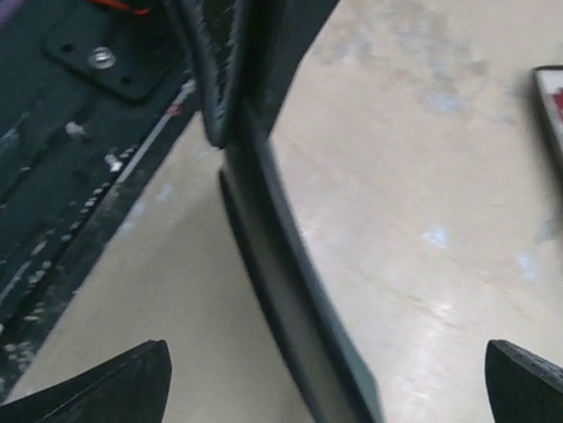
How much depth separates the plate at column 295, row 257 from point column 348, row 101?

245mm

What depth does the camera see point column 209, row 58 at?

143mm

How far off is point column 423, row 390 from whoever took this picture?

326mm

